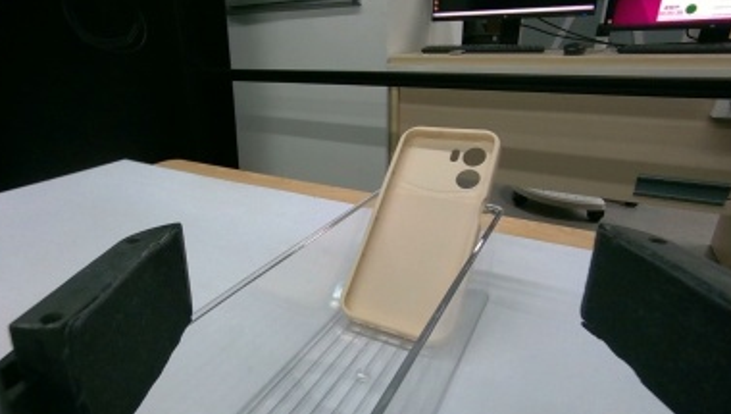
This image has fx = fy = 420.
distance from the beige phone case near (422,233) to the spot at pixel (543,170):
1.22 metres
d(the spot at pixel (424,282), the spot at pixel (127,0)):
1.64 metres
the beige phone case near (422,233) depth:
0.31 metres
